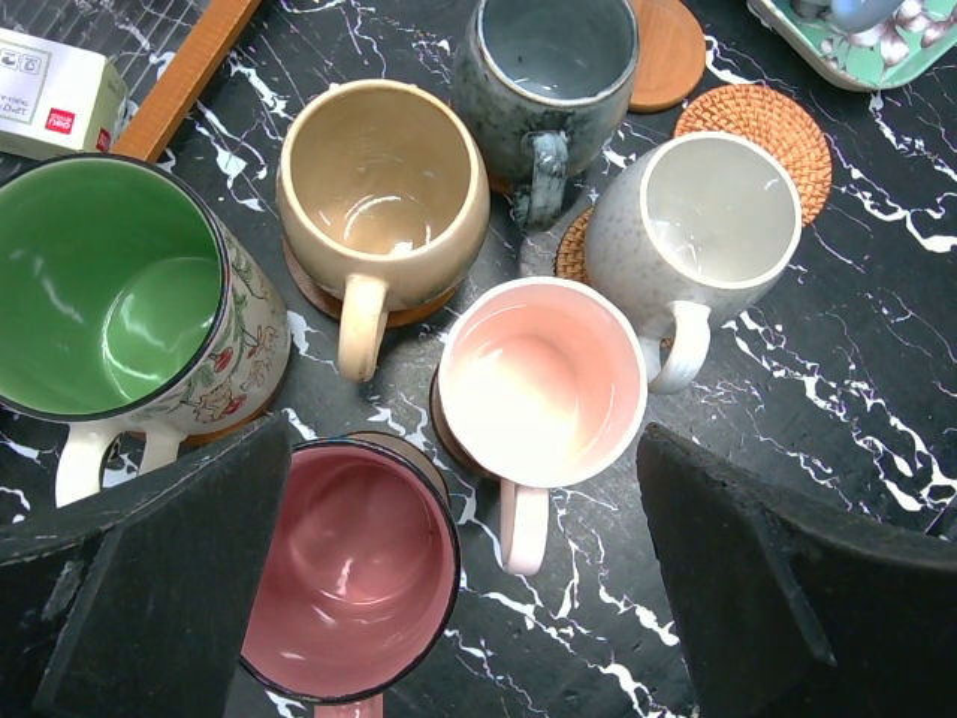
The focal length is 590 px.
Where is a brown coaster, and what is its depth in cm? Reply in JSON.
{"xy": [755, 112], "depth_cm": 37.7}
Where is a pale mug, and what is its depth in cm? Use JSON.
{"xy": [693, 232], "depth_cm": 32.8}
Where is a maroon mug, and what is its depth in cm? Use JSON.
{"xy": [356, 591], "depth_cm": 30.6}
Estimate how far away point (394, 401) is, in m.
0.33
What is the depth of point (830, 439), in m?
0.35
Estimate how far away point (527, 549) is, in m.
0.24
